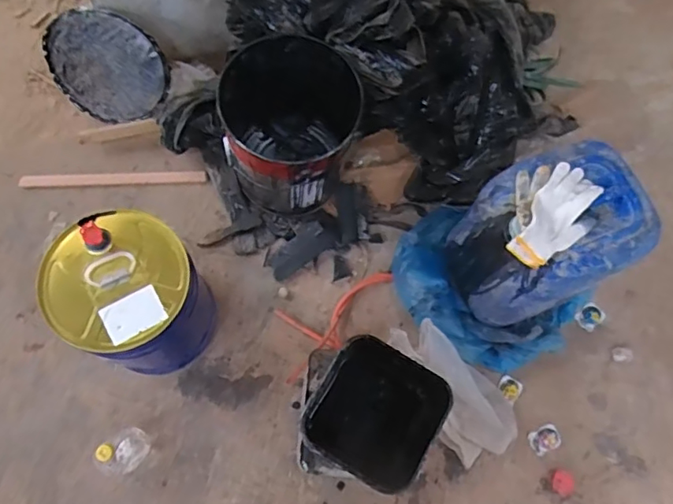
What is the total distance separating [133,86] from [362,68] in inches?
23.37

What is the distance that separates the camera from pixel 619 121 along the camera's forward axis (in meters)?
1.540

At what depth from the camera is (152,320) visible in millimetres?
945

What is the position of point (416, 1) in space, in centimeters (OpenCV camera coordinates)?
(17.4, -54.3, 119.5)

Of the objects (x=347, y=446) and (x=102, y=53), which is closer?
(x=347, y=446)

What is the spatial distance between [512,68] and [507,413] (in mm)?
799

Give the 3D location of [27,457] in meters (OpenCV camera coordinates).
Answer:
(-0.659, 0.439, 1.174)

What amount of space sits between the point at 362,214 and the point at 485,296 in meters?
0.365

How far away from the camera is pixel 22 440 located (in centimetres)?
118.4

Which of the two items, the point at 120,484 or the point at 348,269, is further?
the point at 348,269

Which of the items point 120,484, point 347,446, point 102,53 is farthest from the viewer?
point 102,53

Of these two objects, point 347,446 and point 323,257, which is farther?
point 323,257

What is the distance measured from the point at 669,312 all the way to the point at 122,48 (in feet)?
4.911

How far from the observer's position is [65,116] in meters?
1.424

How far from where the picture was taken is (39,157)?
1.374 meters

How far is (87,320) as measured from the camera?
3.102ft

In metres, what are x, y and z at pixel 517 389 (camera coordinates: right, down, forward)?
(0.424, 0.322, 1.291)

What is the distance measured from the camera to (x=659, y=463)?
4.124ft

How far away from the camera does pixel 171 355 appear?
1227 millimetres

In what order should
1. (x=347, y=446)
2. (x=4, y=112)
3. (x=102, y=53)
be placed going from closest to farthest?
(x=347, y=446), (x=102, y=53), (x=4, y=112)

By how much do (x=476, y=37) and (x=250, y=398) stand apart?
97.1 centimetres

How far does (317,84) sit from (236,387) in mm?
734

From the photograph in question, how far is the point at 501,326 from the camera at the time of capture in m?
1.279
